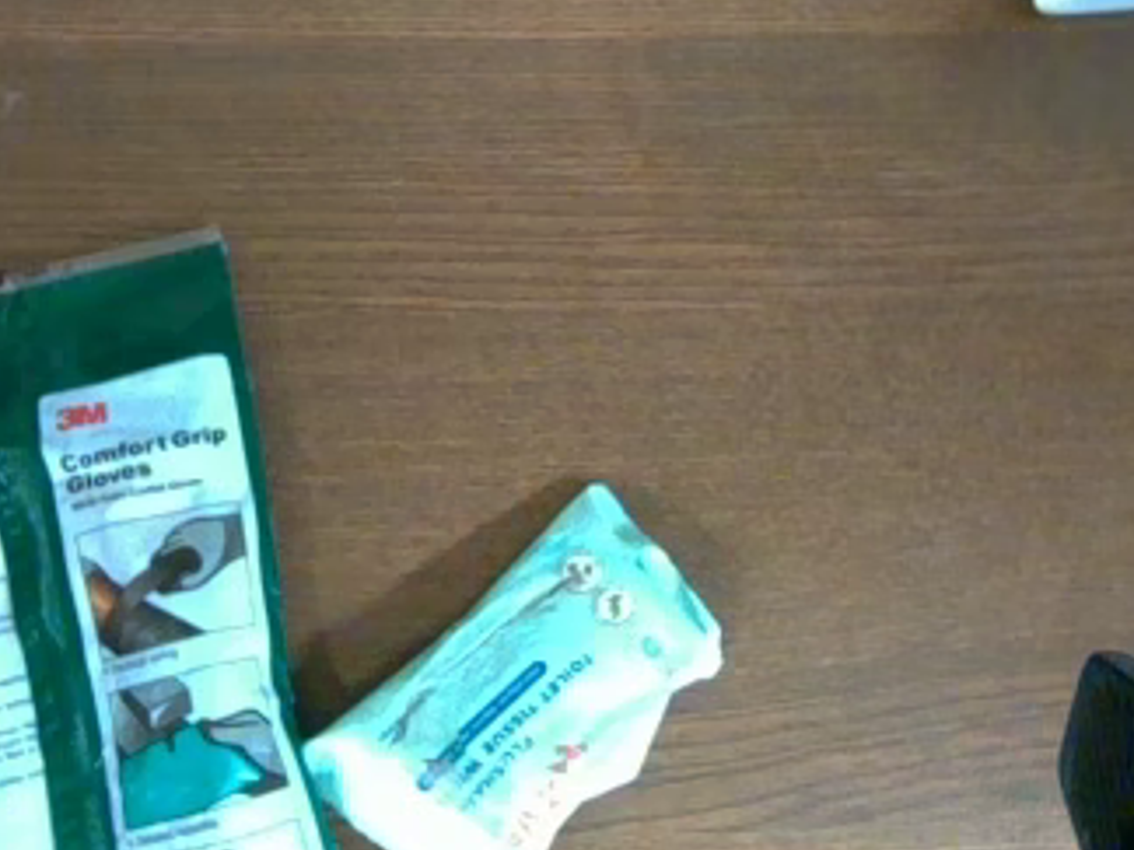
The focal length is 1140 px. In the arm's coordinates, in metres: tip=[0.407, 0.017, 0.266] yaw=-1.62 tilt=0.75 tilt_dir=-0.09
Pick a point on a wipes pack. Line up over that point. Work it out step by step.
Wipes pack: at (505, 729)
Where the gripper would land: (471, 683)
Error right in the picture ~ 0.010 m
Error up in the picture ~ -0.012 m
Picture right, in the arm's axes = (cos(yaw), sin(yaw)) = (cos(-1.62), sin(-1.62)) = (-0.049, -0.999)
Picture up, in the arm's axes = (-sin(yaw), cos(yaw)) = (0.999, -0.049)
Move = error right * picture right + error up * picture up = 0.010 * (-0.049, -0.999) + (-0.012) * (0.999, -0.049) = (-0.012, -0.009) m
Target = tip + move = (0.407, 0.017) + (-0.012, -0.009) = (0.395, 0.008) m
Length of the move = sqrt((-0.012)**2 + (-0.009)**2) = 0.015 m
Lined up before the move (within 0.02 m)? 0.015 < 0.02, so yes
